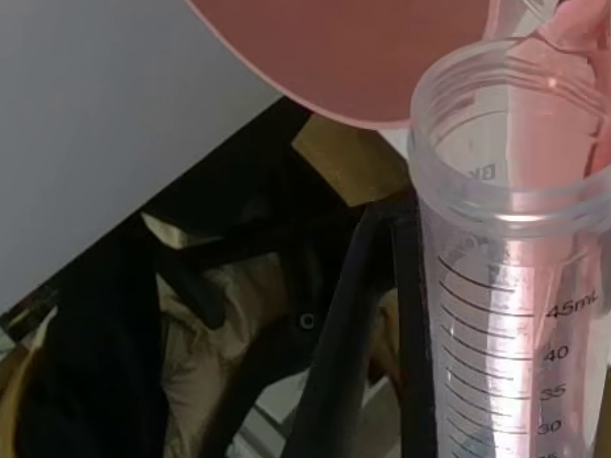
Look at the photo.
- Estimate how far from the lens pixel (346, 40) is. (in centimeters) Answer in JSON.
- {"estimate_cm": 27.0}
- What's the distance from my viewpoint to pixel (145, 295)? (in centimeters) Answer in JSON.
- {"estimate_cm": 106.6}
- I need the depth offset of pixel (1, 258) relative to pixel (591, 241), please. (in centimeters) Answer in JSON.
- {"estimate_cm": 56.3}
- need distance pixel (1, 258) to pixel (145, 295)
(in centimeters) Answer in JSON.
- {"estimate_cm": 40.2}
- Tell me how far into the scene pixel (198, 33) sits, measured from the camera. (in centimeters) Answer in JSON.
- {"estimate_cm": 62.4}
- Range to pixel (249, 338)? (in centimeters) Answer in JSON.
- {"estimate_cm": 116.3}
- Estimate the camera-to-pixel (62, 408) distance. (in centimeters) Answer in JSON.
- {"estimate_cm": 107.4}
